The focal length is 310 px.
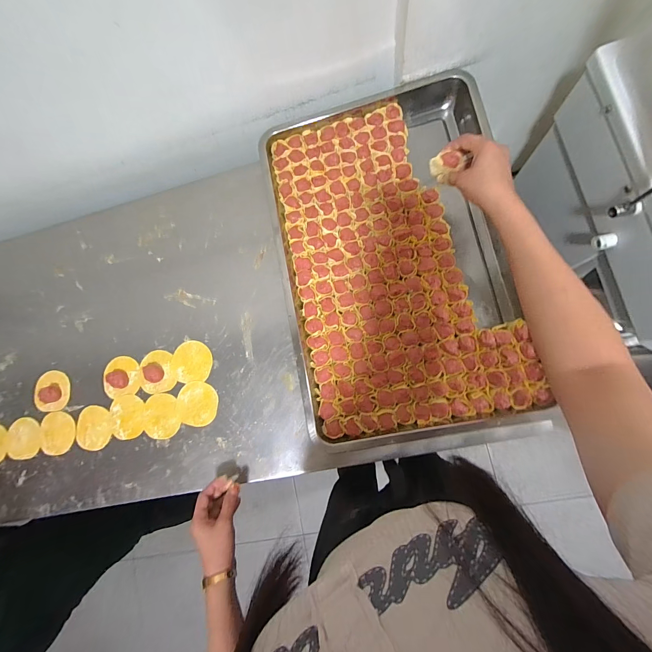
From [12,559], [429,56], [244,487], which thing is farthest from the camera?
[244,487]

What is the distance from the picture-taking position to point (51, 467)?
23.56 inches

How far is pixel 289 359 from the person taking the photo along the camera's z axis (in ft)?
1.840

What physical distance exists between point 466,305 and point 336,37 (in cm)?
49.4

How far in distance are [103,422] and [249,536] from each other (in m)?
0.916

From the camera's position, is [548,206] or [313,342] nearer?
[313,342]

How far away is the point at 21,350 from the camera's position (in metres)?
0.635

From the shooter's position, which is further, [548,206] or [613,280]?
[548,206]

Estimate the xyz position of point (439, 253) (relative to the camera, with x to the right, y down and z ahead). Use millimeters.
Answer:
(187, -120, 511)

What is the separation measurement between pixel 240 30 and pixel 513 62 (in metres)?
0.472

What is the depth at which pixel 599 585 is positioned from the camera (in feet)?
0.548

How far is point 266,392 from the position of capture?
559 mm

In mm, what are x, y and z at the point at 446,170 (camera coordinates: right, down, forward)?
(171, -221, 441)

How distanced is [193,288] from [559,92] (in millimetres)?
814

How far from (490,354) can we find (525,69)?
0.522 metres

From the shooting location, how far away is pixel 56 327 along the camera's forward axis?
621 millimetres

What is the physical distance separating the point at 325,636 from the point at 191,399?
0.456m

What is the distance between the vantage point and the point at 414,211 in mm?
526

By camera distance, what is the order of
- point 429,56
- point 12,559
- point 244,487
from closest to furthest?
point 429,56, point 12,559, point 244,487

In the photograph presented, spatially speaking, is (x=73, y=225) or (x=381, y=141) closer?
(x=381, y=141)

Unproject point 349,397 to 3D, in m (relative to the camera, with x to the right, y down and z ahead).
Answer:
(0.038, 0.116, 0.504)

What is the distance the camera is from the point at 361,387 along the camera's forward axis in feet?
1.648

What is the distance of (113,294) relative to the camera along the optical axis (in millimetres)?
633
